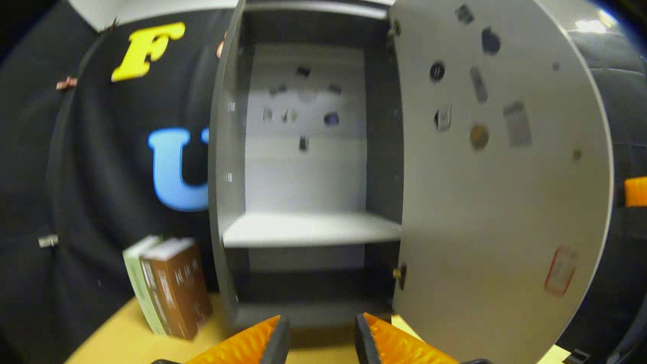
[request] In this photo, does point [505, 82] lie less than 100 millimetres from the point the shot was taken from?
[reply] No.
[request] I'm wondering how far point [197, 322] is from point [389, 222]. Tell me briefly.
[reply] I get 554 millimetres.
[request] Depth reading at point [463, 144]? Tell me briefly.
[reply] 293 millimetres.
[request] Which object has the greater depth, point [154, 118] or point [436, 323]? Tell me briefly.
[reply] Point [154, 118] lies farther out.
